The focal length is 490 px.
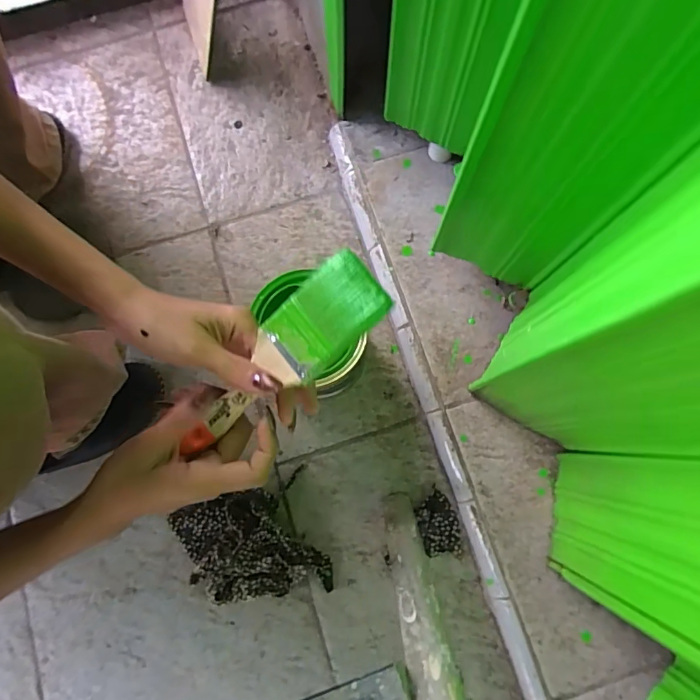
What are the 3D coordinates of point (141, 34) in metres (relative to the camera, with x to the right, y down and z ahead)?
(-0.272, -0.411, 0.632)

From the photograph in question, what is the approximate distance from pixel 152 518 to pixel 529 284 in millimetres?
470

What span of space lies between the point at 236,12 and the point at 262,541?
0.65 m

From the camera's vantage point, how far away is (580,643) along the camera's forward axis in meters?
0.47

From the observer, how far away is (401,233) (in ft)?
1.82

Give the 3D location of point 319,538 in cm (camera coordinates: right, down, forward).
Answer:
(-3.2, 20.3, 52.1)

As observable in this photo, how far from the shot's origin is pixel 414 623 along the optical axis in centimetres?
33.5

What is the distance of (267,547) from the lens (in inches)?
19.89

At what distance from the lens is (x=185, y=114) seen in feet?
2.01

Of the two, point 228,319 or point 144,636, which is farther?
point 144,636

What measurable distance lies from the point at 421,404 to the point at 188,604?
0.33 m

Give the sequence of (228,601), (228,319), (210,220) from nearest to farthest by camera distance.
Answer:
(228,319), (228,601), (210,220)

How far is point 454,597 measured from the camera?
512mm

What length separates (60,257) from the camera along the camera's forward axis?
0.32 metres

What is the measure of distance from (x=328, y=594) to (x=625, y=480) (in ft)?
1.03

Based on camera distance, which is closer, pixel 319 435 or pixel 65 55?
pixel 319 435

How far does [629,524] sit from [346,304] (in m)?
0.27

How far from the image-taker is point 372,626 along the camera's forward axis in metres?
0.51

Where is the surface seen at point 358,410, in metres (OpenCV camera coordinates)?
(0.010, 0.068, 0.548)

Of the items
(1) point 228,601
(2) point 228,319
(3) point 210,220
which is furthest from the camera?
(3) point 210,220

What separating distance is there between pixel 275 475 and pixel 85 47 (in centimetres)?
59.7

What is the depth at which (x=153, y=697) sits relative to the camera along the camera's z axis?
0.50 m

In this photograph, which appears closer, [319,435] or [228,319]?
[228,319]
